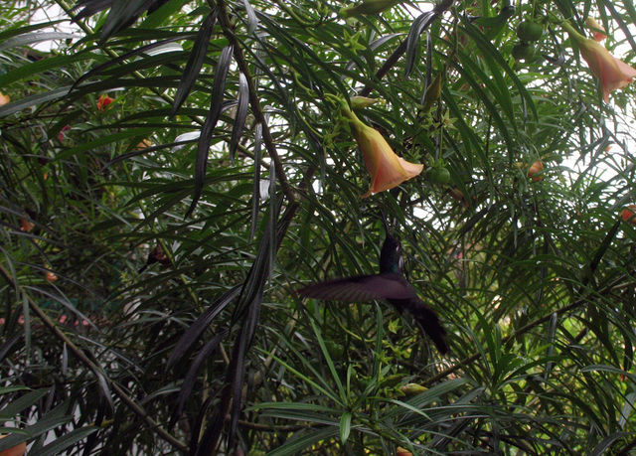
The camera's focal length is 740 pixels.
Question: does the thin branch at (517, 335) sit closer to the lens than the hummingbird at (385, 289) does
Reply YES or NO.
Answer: NO

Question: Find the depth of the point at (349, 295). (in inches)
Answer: 16.4 in

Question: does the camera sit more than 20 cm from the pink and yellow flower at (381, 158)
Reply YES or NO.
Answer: YES

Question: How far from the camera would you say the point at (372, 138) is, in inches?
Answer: 17.6 in

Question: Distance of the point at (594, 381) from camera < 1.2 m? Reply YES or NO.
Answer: YES

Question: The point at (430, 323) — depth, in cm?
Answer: 48.9 cm

